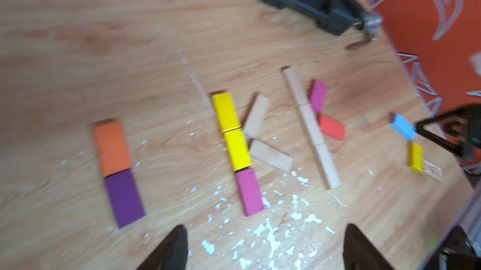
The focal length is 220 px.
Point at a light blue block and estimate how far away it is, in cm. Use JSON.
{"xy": [401, 124], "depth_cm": 52.3}
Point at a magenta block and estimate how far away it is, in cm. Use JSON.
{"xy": [245, 177], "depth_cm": 33.1}
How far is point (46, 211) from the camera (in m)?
0.245
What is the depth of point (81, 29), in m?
0.322
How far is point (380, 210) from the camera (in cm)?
42.7
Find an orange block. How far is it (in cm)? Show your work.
Location: (115, 161)
Edges: (105, 123), (118, 172)
Size in pixels = √((118 − 105)² + (172 − 123)²) = 51 px
Physical size ≈ 6.2 cm
Distance = focal length × physical size ÷ size in pixels = 220 × 6.2 ÷ 51 = 26.7 cm
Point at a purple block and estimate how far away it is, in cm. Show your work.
Location: (128, 209)
Edges: (116, 173), (132, 222)
Size in pixels = √((132 − 116)² + (222 − 173)²) = 52 px
Physical size ≈ 6.0 cm
Distance = focal length × physical size ÷ size in pixels = 220 × 6.0 ÷ 52 = 25.4 cm
